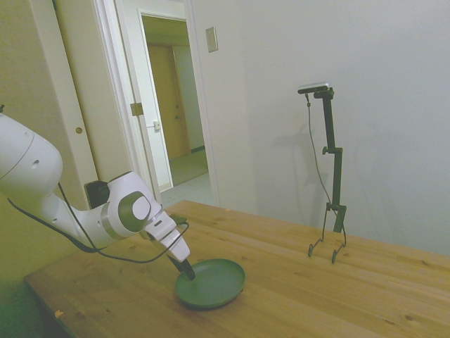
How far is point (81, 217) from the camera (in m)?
0.633
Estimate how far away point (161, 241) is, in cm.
67.7
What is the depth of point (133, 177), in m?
0.690
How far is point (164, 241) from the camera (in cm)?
67.5
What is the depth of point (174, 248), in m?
0.678
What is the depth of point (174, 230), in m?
0.695
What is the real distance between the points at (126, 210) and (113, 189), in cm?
8.5
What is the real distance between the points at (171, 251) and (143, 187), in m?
0.176
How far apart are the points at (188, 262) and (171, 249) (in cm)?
10.4
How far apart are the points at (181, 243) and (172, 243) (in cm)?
2.4
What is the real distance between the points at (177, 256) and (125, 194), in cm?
19.9
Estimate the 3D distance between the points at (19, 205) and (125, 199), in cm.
19.2
